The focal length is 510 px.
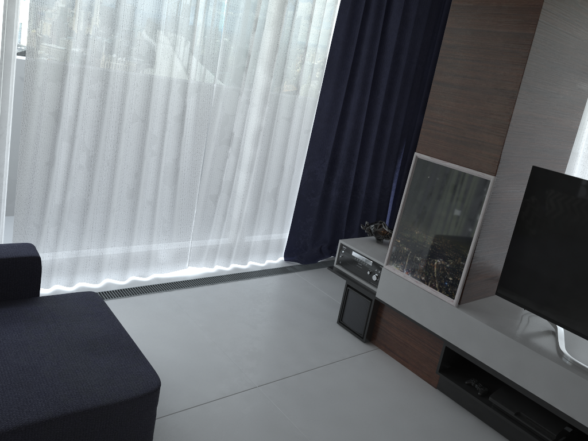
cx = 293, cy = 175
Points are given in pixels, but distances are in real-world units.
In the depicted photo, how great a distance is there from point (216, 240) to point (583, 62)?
8.40 feet

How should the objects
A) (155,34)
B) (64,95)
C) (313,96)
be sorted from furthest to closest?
(313,96)
(155,34)
(64,95)

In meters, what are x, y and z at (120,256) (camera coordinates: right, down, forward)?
(-1.10, 0.52, 3.23)

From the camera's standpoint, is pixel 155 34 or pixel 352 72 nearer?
pixel 155 34

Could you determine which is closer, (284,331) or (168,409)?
(168,409)

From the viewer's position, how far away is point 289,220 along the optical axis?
4.11 meters

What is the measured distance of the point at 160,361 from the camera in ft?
8.34

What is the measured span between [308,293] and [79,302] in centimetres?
170

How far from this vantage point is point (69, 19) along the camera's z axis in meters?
2.62

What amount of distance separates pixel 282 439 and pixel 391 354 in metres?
1.04

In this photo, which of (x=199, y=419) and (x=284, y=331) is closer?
(x=199, y=419)

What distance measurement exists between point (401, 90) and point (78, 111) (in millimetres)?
2744

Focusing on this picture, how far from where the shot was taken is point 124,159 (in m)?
3.11

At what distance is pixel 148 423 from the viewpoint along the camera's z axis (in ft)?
6.27

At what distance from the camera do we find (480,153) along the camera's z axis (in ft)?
8.44

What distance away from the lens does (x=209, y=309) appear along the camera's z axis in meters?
3.15

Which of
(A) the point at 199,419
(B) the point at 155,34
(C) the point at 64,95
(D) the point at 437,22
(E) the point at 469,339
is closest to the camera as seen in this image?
(A) the point at 199,419

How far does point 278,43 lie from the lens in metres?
3.47

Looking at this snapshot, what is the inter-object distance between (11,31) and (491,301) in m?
2.93

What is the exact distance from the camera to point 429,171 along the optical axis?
2.80 m

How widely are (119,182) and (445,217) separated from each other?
1941 millimetres

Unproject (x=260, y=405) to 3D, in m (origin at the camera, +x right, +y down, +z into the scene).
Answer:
(-0.15, 1.07, 2.36)

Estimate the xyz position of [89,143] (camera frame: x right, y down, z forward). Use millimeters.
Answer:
(-1171, -183, 2909)
